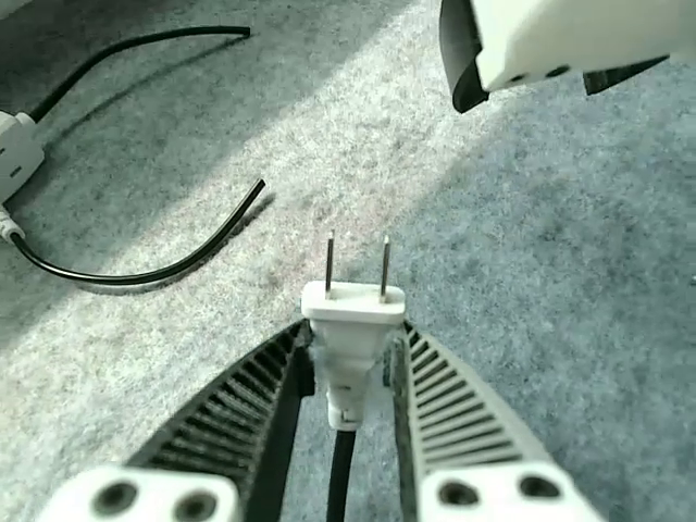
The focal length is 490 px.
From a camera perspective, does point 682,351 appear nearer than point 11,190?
Yes

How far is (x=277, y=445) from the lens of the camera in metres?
0.10

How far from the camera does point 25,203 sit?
0.776 feet

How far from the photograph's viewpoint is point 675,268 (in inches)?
7.01

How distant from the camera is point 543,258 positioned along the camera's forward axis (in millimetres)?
186

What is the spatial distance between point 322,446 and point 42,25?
333 millimetres

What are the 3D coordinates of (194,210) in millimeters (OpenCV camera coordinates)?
(-69, -23, 220)

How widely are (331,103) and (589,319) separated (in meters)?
0.16

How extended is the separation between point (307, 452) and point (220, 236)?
9.6 centimetres

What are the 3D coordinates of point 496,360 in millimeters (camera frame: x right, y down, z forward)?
(50, 33, 168)

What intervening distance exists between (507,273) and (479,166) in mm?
55

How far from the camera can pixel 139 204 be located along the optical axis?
22.6cm

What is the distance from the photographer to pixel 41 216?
230mm

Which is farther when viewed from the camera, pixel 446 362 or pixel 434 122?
pixel 434 122

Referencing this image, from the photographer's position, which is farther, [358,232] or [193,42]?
[193,42]

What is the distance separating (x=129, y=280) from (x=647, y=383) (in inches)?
7.43

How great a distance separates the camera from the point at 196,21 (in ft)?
0.99

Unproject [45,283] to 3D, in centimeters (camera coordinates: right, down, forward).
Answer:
(-12.8, 0.9, 20.9)

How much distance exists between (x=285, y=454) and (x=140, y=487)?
0.123 feet

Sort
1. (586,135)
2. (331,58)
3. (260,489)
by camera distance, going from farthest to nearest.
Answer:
(331,58) → (586,135) → (260,489)

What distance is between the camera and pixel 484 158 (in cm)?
21.6

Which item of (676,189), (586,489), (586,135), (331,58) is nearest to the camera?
(586,489)

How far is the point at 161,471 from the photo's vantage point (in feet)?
0.26
